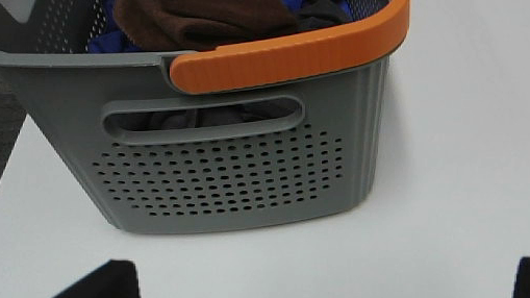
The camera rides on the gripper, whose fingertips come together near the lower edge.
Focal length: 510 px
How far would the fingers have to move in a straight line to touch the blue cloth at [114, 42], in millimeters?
398 millimeters
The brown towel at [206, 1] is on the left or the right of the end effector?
Left
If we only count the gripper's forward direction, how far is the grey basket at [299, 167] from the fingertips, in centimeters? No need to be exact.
24 centimeters
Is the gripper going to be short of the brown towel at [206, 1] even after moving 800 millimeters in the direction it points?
No
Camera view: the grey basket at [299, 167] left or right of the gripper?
Left
